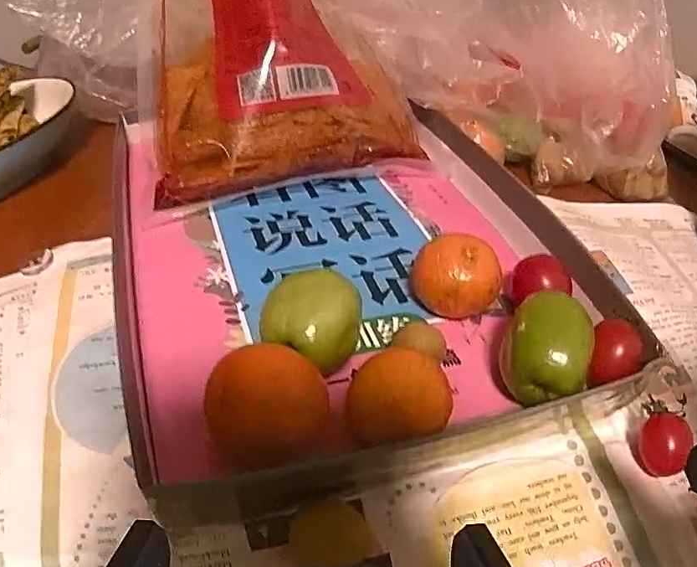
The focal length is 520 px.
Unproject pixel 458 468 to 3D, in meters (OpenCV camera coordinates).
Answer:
(0.045, 0.073, 0.194)

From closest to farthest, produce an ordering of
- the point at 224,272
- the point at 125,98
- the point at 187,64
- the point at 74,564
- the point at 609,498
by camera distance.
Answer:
the point at 74,564, the point at 609,498, the point at 224,272, the point at 187,64, the point at 125,98

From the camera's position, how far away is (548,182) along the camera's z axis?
1.264ft

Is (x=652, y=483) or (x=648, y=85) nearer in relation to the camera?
(x=652, y=483)

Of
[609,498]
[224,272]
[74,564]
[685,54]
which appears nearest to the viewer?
[74,564]

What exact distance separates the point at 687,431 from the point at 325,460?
172 millimetres

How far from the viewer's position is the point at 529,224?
0.30 meters

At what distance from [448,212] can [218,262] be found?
0.15 meters

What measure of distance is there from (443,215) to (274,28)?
156mm

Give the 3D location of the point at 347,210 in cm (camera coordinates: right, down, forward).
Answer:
(0.0, -4.4, 30.7)

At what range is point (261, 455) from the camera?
15.8cm

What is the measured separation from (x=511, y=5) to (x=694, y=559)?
34.3cm

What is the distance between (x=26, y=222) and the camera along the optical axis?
29.9 centimetres

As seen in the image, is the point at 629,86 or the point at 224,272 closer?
the point at 224,272

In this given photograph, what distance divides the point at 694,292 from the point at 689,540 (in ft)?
0.68

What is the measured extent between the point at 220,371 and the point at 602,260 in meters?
0.26

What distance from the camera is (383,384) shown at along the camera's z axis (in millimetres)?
175

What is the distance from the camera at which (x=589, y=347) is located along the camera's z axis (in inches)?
7.59

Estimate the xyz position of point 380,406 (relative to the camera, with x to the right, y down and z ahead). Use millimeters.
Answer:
(11, 42, 172)

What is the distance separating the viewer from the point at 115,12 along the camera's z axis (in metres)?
0.36

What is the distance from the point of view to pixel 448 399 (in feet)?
0.59

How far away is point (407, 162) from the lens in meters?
0.34
